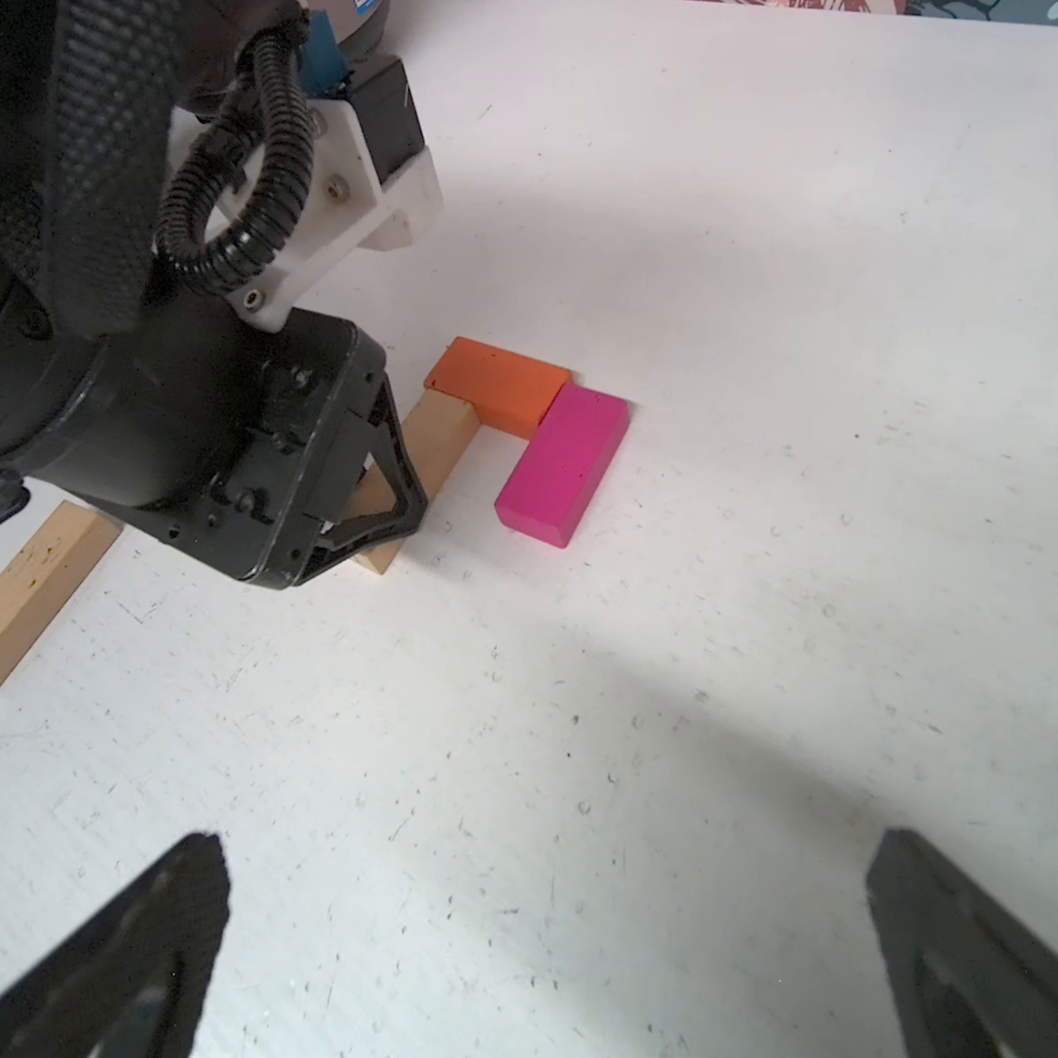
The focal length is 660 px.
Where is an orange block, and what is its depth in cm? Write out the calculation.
Pixel: (511, 386)
Edges: (483, 422), (509, 352)
Apparent span = sqrt((509 - 483)^2 + (422 - 352)^2) = 75 px
Actual span: about 3.2 cm
Distance = focal length * actual span / apparent span = 660 * 3.2 / 75 = 28.2 cm
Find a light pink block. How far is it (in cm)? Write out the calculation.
Pixel: (557, 475)
Edges: (526, 533), (599, 392)
Apparent span = sqrt((599 - 526)^2 + (533 - 392)^2) = 159 px
Actual span: about 6.2 cm
Distance = focal length * actual span / apparent span = 660 * 6.2 / 159 = 25.7 cm
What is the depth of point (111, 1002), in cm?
7.2
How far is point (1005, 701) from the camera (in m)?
0.194
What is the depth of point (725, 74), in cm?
39.8
